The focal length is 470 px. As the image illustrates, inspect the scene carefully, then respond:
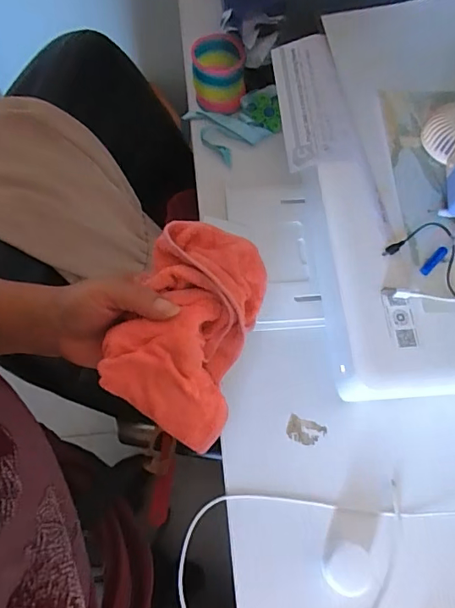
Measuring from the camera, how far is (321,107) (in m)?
0.57

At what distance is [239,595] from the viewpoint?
53.8 centimetres

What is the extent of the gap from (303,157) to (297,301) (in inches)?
7.74

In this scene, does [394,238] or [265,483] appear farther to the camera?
[265,483]

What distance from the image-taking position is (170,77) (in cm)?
112.3

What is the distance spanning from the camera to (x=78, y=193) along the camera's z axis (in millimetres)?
534

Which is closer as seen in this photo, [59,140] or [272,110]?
[59,140]

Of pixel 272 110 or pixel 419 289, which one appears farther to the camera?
pixel 272 110

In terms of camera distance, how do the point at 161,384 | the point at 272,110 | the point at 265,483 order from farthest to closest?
the point at 272,110, the point at 265,483, the point at 161,384

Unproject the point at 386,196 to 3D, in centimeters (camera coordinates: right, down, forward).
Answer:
(18.1, -12.5, 52.8)

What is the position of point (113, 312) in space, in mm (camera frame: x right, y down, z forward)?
(-81, 4, 335)

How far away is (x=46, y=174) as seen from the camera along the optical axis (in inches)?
20.10

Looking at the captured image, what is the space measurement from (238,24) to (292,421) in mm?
580

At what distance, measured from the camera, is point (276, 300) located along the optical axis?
2.132ft

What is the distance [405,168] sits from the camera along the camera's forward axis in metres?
0.54

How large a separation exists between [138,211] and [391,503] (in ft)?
1.59

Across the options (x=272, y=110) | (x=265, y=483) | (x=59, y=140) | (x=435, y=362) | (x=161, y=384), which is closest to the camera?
(x=161, y=384)

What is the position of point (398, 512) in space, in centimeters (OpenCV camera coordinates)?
(20.0, 24.0, 56.3)

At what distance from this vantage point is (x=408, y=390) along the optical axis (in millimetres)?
603

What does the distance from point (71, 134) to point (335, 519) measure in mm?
538

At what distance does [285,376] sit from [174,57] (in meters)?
0.83

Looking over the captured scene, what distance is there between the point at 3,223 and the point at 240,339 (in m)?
0.31

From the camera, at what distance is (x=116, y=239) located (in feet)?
1.86
